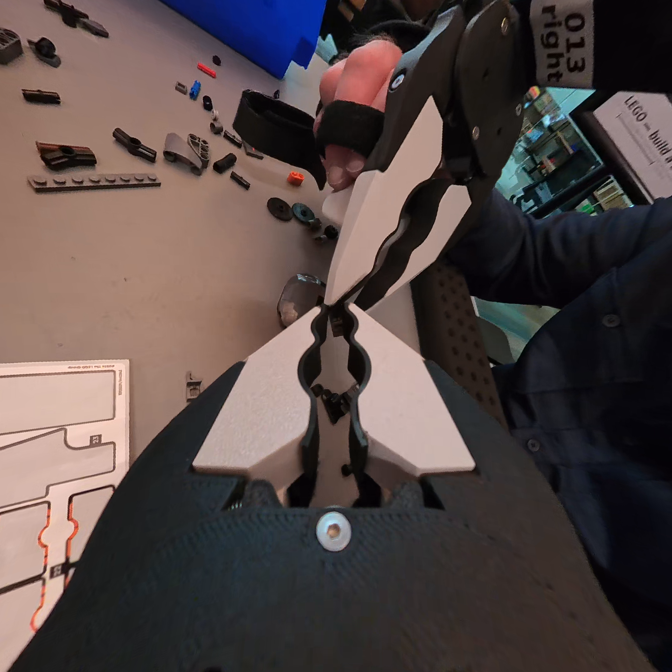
How far does the camera sit from the sticker sheet at (62, 418)? Tell me briefly. Estimated at 0.118 meters.
Please verify whether the lens is less than 0.1 meters from the long studded plate at (94, 180). (yes/no) No.
Is the desk at (145, 272) nearer the camera than point (582, 235) is? (yes/no) Yes.
